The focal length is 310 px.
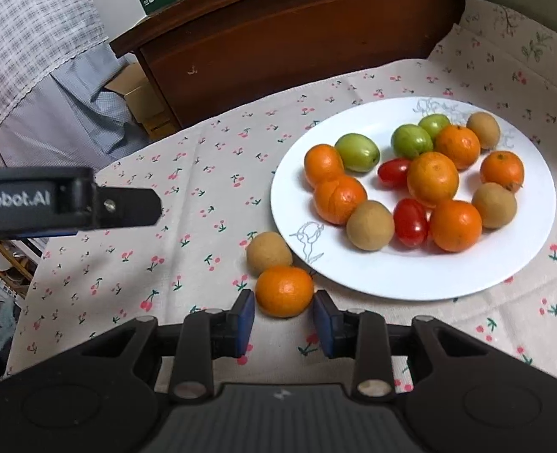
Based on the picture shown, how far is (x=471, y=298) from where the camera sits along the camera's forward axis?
137 mm

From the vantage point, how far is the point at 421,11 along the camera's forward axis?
29.4 cm

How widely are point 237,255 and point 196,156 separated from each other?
16.3cm

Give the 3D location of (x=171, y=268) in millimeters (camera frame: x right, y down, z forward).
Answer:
(-81, 32, 227)

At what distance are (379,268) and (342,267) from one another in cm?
2.0

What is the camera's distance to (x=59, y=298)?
0.822 feet

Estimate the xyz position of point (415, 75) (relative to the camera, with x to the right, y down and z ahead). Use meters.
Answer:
(0.160, -0.176, 0.312)

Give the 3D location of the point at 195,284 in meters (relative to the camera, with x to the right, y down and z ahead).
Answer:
(-0.057, 0.040, 0.210)

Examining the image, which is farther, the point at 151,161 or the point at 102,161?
the point at 102,161

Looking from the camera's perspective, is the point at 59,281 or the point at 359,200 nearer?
the point at 359,200

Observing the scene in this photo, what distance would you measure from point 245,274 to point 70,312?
0.578ft

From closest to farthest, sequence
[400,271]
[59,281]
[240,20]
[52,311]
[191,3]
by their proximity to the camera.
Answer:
[400,271] → [52,311] → [59,281] → [191,3] → [240,20]

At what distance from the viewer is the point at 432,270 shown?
0.148 m

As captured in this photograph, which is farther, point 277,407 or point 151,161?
point 151,161

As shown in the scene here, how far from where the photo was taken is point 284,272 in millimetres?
153

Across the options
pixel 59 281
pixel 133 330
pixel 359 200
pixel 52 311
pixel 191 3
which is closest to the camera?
pixel 133 330

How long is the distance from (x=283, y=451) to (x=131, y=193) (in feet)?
0.431

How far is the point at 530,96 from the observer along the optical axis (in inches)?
8.00

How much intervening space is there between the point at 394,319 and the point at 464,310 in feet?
0.123

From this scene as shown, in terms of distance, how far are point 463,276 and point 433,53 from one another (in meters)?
0.316

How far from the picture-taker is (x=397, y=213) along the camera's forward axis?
169 millimetres

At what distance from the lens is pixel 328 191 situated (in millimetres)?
187

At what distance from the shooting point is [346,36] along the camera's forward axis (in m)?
0.336
